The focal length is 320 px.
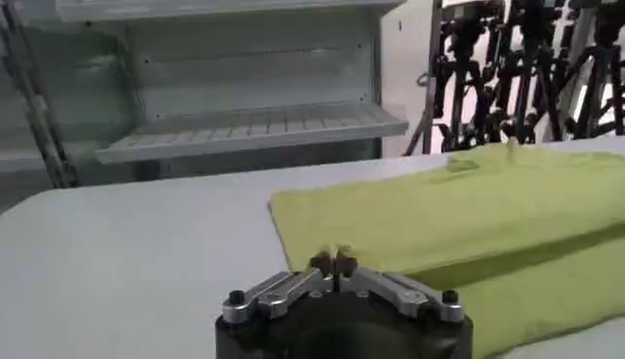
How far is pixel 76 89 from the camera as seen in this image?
864 millimetres

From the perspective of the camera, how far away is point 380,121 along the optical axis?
1000 millimetres

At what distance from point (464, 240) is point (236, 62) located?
1093mm

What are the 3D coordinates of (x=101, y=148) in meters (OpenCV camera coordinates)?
(-0.622, -0.102, 0.936)

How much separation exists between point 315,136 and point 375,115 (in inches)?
9.58

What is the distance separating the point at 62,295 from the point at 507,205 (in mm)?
447

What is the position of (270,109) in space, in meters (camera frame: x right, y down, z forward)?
(-0.160, -0.279, 1.218)

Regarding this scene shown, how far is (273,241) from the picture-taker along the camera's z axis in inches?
12.89

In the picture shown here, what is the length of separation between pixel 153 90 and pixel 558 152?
4.011 feet

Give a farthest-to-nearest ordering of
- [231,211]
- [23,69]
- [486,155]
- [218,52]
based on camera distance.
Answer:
[218,52] → [23,69] → [486,155] → [231,211]

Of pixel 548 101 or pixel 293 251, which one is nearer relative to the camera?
pixel 293 251

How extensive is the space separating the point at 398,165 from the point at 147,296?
37.3cm

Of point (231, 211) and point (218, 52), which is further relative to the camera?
point (218, 52)

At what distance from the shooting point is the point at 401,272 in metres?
0.26

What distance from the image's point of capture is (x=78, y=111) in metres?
0.86

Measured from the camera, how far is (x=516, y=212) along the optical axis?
1.139 feet

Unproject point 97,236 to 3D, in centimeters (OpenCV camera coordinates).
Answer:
(-24.1, 5.9, 35.5)

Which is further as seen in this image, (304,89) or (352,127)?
(304,89)

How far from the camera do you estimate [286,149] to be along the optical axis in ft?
4.18

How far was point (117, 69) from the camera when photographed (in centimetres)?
109.8

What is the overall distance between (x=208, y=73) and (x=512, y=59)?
1051 mm

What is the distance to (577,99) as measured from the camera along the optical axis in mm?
1297

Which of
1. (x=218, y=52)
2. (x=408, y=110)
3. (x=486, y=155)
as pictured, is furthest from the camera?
(x=408, y=110)
